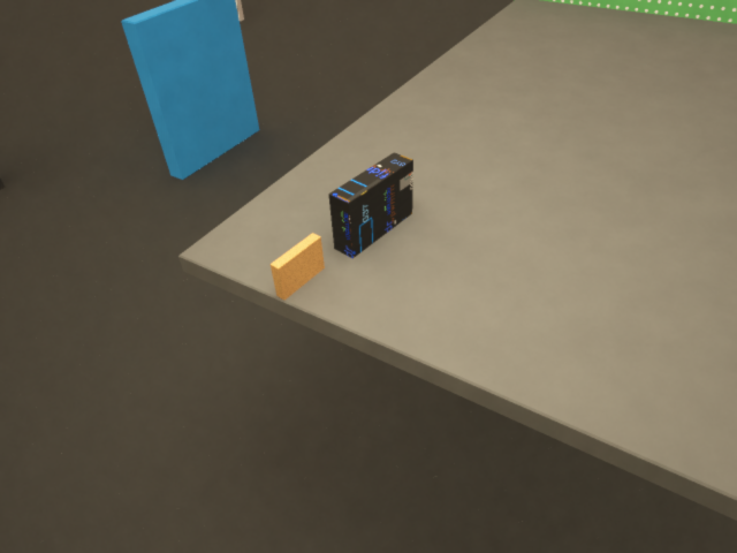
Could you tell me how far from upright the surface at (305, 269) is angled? 0 deg
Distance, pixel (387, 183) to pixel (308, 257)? 137 millimeters
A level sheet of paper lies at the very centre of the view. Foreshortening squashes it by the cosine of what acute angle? 48 deg
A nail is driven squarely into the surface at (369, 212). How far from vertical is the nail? 90 deg
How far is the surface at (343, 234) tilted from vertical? 0 deg
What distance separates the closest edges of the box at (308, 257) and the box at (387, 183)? 35 millimeters
